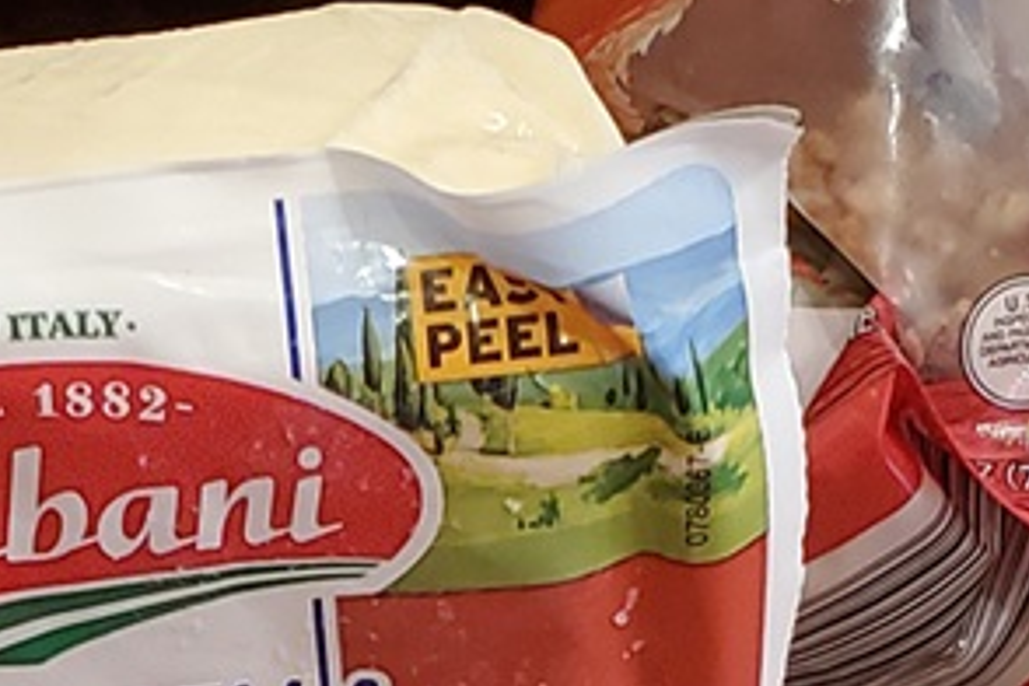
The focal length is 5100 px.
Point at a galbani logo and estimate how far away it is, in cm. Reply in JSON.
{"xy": [26, 512], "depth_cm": 50.3}
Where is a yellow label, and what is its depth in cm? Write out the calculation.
Position in the image: (502, 323)
Opposite edges: (411, 306), (635, 348)
Size in the image = sqrt((635 - 411)**2 + (348 - 306)**2) = 228 px
Real size ~ 2.2 cm
Depth = focal length * real size / size in the image = 5100 * 2.2 / 228 = 49.2 cm
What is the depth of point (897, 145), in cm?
55.7
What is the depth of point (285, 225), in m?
0.499
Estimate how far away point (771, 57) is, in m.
0.566
